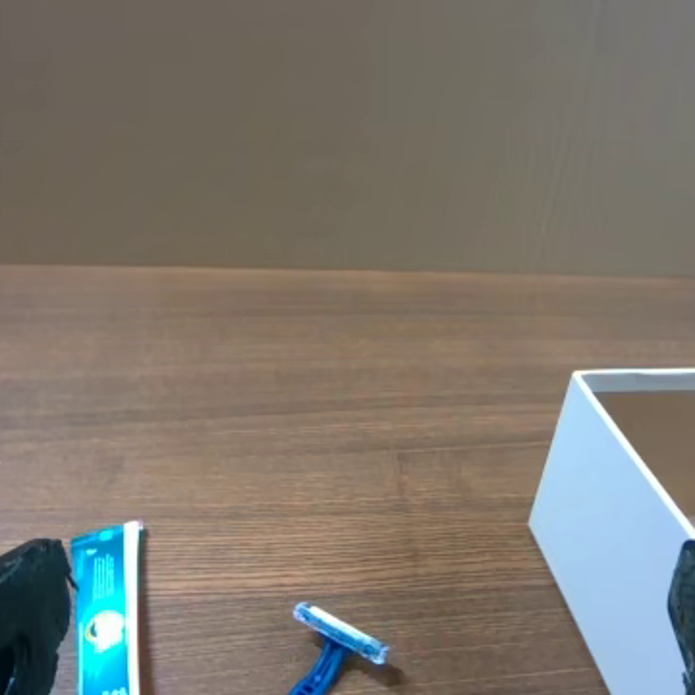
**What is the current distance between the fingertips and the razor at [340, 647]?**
Around 0.195 metres, I'd say.

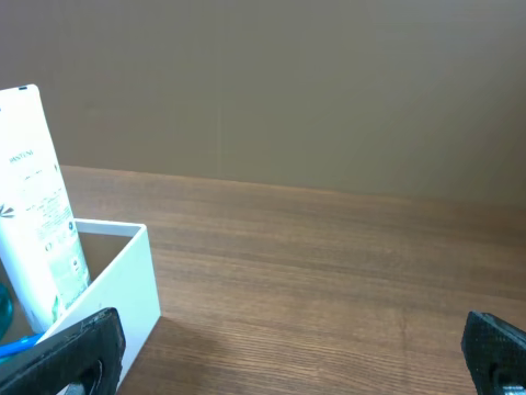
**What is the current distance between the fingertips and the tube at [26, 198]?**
Around 0.234 metres, I'd say.

